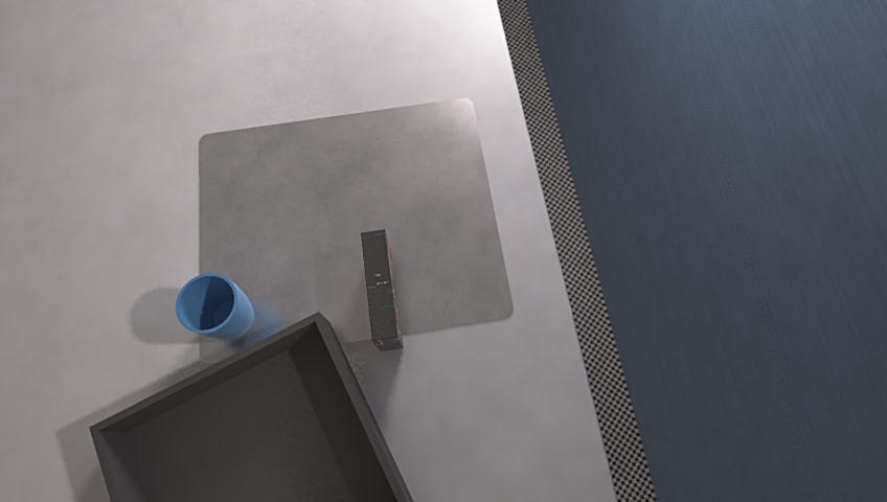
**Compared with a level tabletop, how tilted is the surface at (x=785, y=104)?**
90°

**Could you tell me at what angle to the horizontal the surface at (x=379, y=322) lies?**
0°

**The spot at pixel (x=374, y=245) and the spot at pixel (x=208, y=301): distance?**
7.2 in

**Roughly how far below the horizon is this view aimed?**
71°

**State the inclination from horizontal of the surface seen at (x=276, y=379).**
0°

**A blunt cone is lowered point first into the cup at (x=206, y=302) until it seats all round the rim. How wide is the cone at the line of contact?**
2.0 in

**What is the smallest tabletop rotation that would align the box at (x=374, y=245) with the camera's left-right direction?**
82°

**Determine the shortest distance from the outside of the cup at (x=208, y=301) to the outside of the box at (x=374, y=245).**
4.7 in

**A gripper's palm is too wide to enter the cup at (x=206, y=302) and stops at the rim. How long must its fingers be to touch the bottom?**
2.5 in

